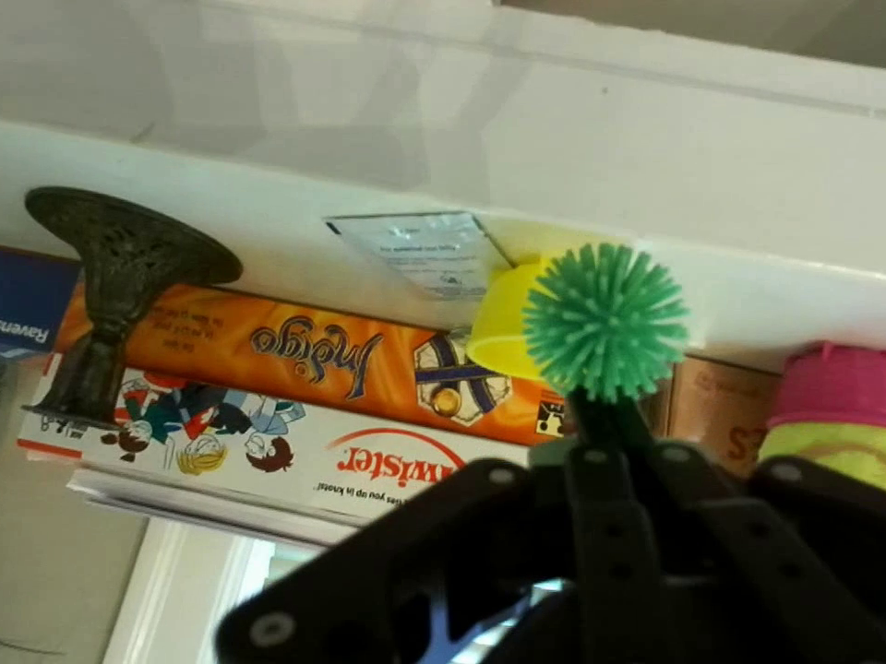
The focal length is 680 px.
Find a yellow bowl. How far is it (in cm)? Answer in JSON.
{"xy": [502, 323], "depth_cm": 24.4}
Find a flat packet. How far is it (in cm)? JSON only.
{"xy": [429, 254], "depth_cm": 25.8}
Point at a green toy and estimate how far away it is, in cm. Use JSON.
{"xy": [607, 321], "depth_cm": 15.0}
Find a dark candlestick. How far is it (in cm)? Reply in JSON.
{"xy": [115, 287], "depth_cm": 29.9}
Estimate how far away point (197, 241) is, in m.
0.30
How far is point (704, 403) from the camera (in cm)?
32.4
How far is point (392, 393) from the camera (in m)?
0.35
